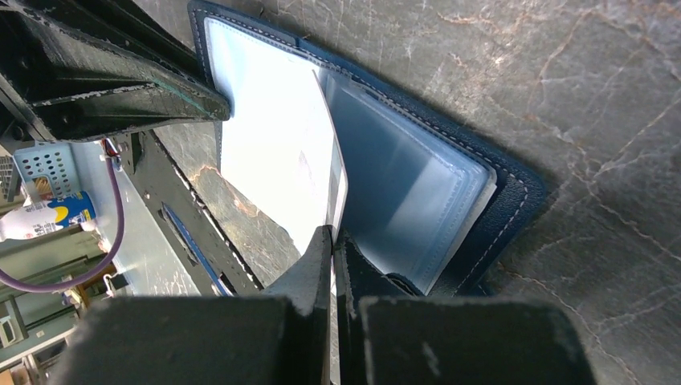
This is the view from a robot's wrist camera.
> Give me the direct distance from the spot at pixel (659, 246) to the spot at pixel (618, 210). [centimeters]
1.1 cm
> The spot at pixel (669, 257) or the spot at pixel (180, 34): which one is farther away from the camera?
[A] the spot at pixel (180, 34)
[B] the spot at pixel (669, 257)
A
> Quick one: depth of the spot at pixel (618, 210)?
[A] 76.9 cm
[B] 8.4 cm
[C] 36.8 cm
[D] 17.6 cm
B
> Less than 60 cm between the lens and the spot at pixel (152, 180)?
[A] Yes
[B] No
A
> From the camera's point of view, is the spot at pixel (518, 164) more than 21 cm away?
[A] Yes
[B] No
B
> What distance separates the spot at pixel (152, 180) from the spot at pixel (669, 257)?
[A] 14.8 cm
[B] 37.4 cm
[C] 59.5 cm
[D] 23.5 cm
B
> Are the camera and the spot at pixel (486, 75) separated by more than 20 cm?
[A] Yes
[B] No
B
> Checking: how far is the spot at pixel (486, 75) from the spot at pixel (180, 34)?
[A] 9.1 cm
[B] 19.3 cm
B
